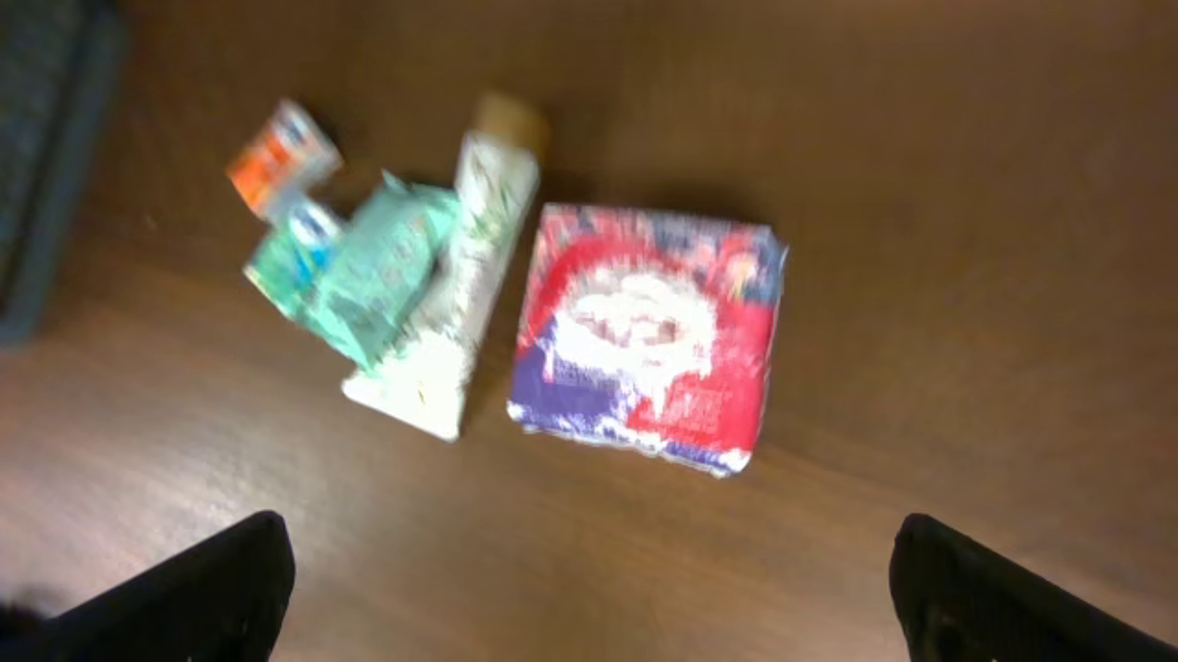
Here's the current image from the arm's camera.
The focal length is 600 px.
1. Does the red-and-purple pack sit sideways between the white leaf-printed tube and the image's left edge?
No.
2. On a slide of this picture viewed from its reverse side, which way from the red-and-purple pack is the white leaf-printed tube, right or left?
Right.
